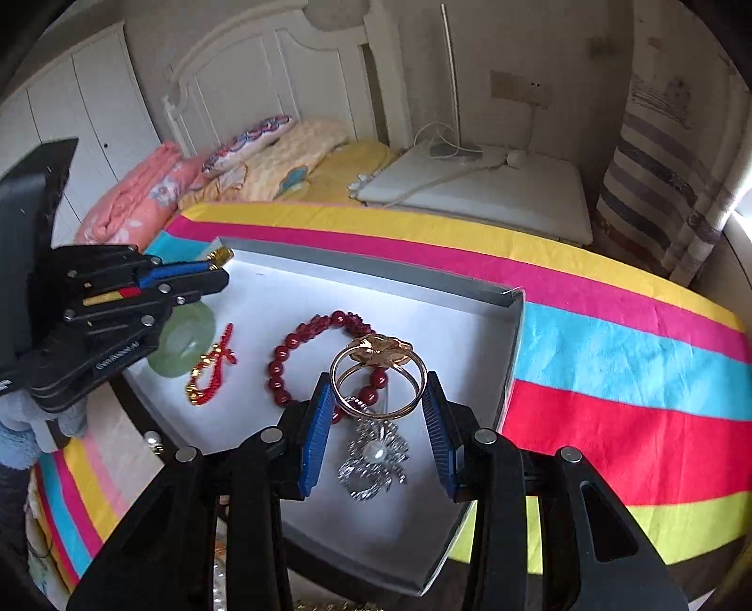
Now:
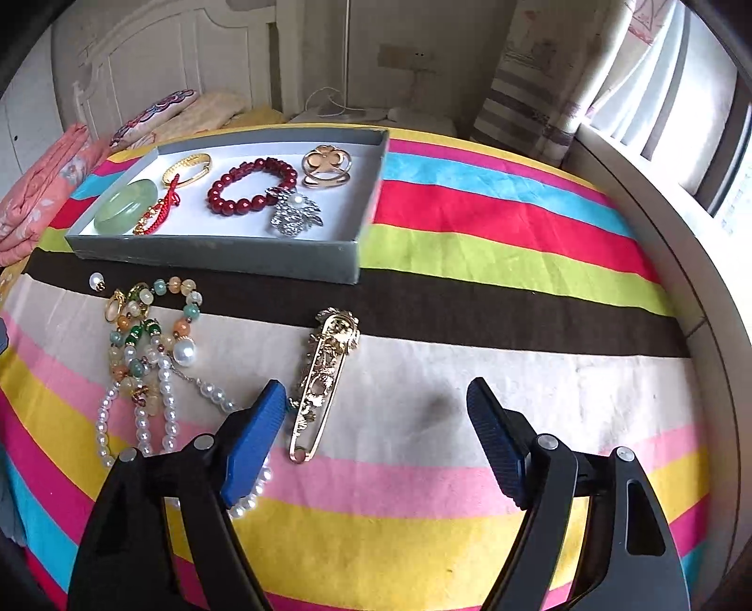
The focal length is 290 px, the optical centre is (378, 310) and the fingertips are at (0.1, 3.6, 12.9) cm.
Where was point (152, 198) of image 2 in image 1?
[208, 340]
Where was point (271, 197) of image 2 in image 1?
[346, 411]
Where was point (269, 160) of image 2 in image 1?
[351, 318]
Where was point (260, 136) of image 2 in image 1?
[342, 263]
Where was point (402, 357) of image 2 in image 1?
out of view
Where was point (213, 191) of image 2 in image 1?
[274, 367]
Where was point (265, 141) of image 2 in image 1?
[351, 268]
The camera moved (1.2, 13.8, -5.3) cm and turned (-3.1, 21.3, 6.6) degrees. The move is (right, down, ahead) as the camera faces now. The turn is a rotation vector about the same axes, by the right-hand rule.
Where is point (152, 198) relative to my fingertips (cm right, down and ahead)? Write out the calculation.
In image 1: (208, 340)
Lens distortion: too large to triangulate
Depth by eye ≈ 19.2 cm
Right of the camera ≈ -20.9 cm
Down from the camera ≈ -10.4 cm
Offset = (right, down, depth) - fingertips = (-20.9, -10.4, 19.2) - (0.1, 3.6, 12.9) = (-21.0, -14.0, 6.3) cm
Between the fingers? no
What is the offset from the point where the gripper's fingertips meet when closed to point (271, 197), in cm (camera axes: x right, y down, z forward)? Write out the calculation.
In image 1: (346, 411)
Lens distortion: too large to triangulate
Depth by eye ≈ 19.2 cm
Right of the camera ≈ -7.9 cm
Down from the camera ≈ -8.4 cm
Offset = (right, down, depth) - fingertips = (-7.9, -8.4, 19.2) - (0.1, 3.6, 12.9) = (-8.0, -12.0, 6.3) cm
Between the fingers? no
